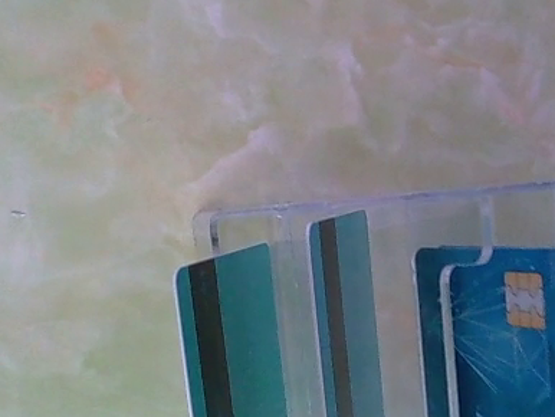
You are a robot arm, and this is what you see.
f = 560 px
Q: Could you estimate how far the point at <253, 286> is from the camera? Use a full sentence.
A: The point at <253, 286> appears at a camera distance of 15.5 centimeters.
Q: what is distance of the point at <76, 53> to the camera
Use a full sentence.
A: The picture puts the point at <76, 53> at a depth of 16.6 centimeters.
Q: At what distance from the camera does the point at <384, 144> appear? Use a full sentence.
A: The picture puts the point at <384, 144> at a depth of 17.3 centimeters.
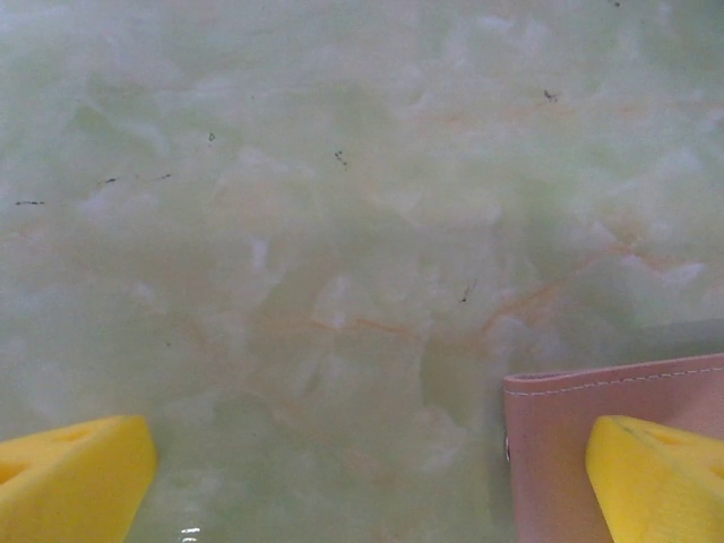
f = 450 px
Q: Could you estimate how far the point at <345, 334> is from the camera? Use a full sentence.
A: The point at <345, 334> appears at a camera distance of 10.0 centimeters.
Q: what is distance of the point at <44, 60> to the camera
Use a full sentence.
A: The picture puts the point at <44, 60> at a depth of 9.6 centimeters.
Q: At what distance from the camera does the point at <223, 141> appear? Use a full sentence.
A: The picture puts the point at <223, 141> at a depth of 9.9 centimeters.
